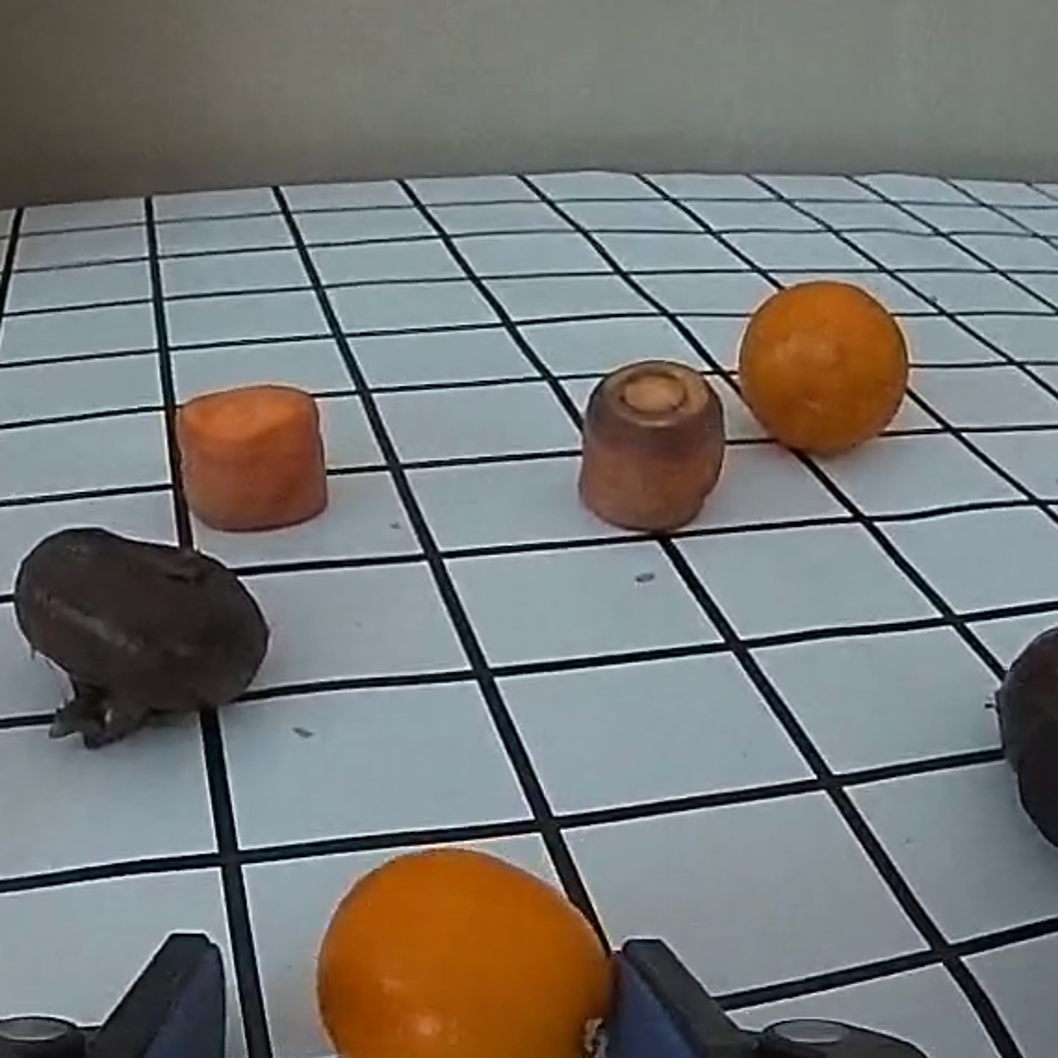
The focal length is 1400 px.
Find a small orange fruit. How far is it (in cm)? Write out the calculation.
Position in the image: (466, 992)
Opposite edges: (328, 931), (600, 1040)
Span in the image = √((600 − 328)² + (1040 − 931)²) = 293 px
Actual span ≈ 3.1 cm
Depth = focal length × actual span / span in the image = 1400 × 3.1 / 293 = 14.8 cm
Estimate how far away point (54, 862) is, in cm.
19.5
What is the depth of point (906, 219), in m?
0.487
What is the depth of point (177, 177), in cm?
51.0
